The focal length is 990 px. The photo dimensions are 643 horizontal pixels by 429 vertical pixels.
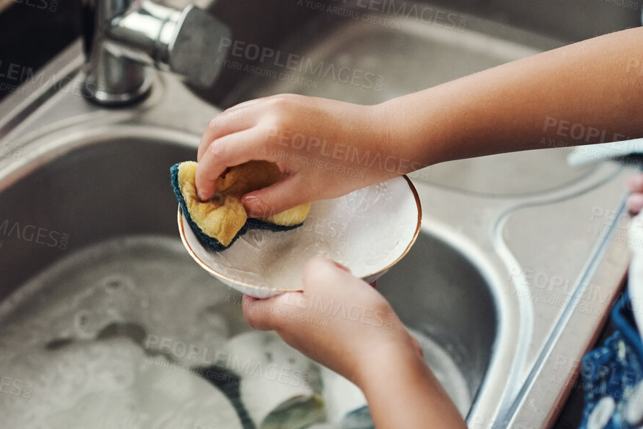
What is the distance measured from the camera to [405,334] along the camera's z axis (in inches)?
24.4

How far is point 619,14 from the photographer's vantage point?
121 cm

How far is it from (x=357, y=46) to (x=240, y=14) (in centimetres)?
20

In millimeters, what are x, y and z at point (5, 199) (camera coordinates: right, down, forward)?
(-284, -14, 878)

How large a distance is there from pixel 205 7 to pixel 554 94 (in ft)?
1.54

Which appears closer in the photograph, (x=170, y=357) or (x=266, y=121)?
(x=266, y=121)

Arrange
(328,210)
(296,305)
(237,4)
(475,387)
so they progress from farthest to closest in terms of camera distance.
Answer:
1. (237,4)
2. (475,387)
3. (328,210)
4. (296,305)

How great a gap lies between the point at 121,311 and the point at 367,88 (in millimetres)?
445

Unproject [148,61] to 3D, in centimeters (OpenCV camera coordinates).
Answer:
(-16, -14, 92)

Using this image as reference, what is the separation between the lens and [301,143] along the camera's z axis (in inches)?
27.5

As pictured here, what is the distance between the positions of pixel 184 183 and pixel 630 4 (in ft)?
2.36

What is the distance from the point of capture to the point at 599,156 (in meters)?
1.02

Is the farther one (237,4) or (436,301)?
(237,4)

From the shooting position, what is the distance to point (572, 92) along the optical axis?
2.40 ft

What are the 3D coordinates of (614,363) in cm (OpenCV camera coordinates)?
(20, 10, 68)

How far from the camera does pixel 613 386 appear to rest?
66 cm

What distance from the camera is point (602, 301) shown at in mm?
811

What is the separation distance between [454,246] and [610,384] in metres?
0.24

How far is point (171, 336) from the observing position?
3.09ft

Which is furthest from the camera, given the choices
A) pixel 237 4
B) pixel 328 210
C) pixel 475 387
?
pixel 237 4

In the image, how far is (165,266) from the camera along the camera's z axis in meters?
1.01

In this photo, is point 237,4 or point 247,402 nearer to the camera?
point 247,402

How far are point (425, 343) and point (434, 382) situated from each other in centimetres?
36
